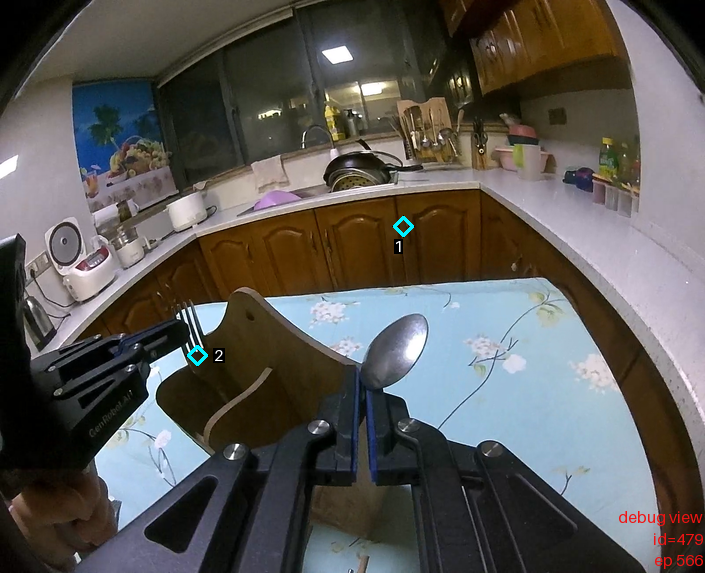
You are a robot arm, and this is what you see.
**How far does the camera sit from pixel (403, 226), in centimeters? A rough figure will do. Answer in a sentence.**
I'd say 110 cm.

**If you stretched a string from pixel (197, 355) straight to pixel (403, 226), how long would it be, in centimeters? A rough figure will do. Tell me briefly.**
Roughly 104 cm in a straight line.

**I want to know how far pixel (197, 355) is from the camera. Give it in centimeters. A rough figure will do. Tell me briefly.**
Roughly 17 cm.

